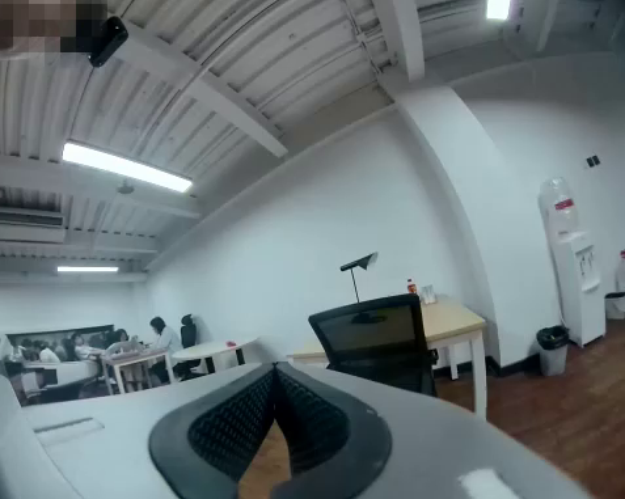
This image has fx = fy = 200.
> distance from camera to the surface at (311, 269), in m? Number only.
2.16
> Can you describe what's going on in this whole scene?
This is an indoor workspace with white walls, a ribbed ceiling with bright strip lights, and a wooden-looking floor. A desk with a black lamp and a mesh-backed chair stands near the middle, with a water dispenser and a bin off to the right. Several people are gathered around tables at the far left.
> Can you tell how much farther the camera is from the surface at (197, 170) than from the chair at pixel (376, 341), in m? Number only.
1.50
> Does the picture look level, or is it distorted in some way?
Tilted, with wide-angle distortion
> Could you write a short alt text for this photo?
A tilted wide-angle view of a white-walled office with desks, a black mesh chair and people seated in the background.
